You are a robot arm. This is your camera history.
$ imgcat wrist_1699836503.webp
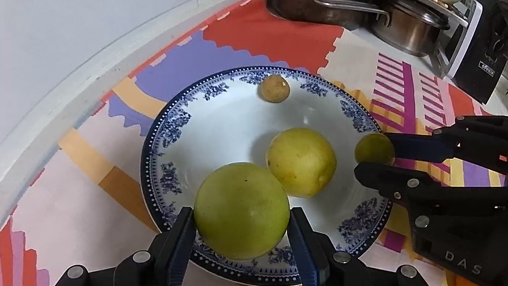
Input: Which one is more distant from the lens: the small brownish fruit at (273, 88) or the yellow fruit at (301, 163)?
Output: the small brownish fruit
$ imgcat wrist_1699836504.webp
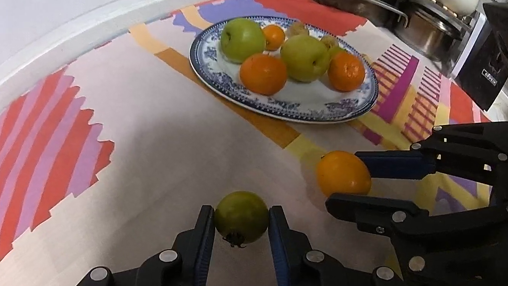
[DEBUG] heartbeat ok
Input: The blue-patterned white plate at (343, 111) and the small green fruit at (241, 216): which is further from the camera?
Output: the blue-patterned white plate
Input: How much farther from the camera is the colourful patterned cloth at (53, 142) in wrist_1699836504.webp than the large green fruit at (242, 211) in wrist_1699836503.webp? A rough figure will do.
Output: 8cm
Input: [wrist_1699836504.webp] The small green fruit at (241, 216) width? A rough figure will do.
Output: 3cm
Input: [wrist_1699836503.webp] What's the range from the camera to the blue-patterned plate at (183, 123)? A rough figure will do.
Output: 21cm
